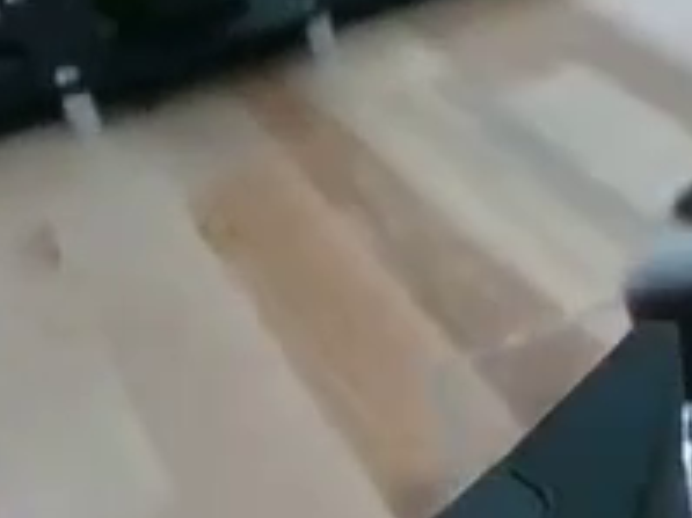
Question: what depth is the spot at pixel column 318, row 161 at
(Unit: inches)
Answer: 17.6

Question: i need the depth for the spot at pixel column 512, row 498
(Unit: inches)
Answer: 2.8

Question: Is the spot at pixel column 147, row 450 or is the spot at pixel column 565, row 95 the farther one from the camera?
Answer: spot at pixel column 565, row 95

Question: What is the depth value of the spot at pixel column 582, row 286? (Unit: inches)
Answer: 13.9

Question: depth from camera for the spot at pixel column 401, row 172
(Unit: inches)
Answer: 16.8

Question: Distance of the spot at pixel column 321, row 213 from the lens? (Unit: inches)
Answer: 16.4

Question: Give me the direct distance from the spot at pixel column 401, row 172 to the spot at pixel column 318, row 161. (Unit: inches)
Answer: 1.4

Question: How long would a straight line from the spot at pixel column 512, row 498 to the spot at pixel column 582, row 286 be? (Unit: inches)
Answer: 11.4

